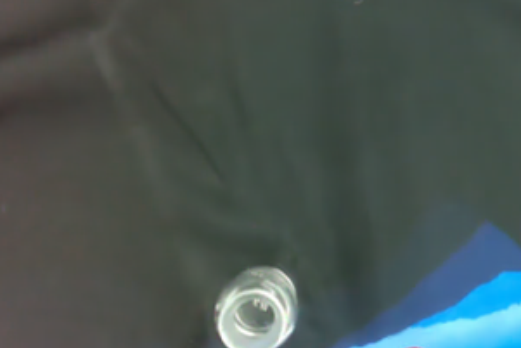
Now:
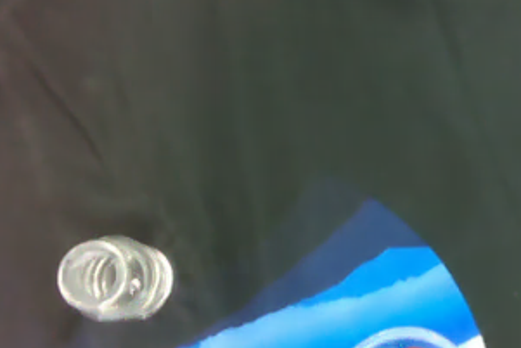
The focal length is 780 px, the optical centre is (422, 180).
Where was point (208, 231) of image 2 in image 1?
[330, 252]
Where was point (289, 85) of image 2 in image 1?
[411, 106]
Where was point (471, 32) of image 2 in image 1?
out of view
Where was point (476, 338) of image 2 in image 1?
out of view
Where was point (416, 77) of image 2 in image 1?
out of view
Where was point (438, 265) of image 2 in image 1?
out of view
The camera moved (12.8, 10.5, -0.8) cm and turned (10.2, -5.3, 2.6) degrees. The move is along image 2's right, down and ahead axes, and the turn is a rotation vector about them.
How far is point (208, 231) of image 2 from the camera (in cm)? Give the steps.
Match in image 1: (330, 252)
Lens distortion: small
Corrected for the turn = (330, 252) rotated by (-10.2, 5.3, -2.6) degrees = (408, 398)
Shift in x = 408 - 208 = 200 px
Pixels from centre = 408 - 422 = -14 px
Depth = (focal length * move right - pixels from centre * move ahead) / shift = (780 * 12.8 - (-14) * (-0.8)) / 200 = (9984 - 11.2) / 200 = 9972.8 / 200 = 49.9 cm
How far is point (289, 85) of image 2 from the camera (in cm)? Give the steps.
Match in image 1: (411, 106)
Lens distortion: small
Corrected for the turn = (411, 106) rotated by (-10.2, 5.3, -2.6) degrees = (483, 244)
Shift in x = 483 - 289 = 194 px
Pixels from centre = 483 - 422 = 61 px
Depth = (focal length * move right - pixels from centre * move ahead) / shift = (780 * 12.8 - 61 * (-0.8)) / 194 = (9984 - (-48.8)) / 194 = 10032.8 / 194 = 51.7 cm
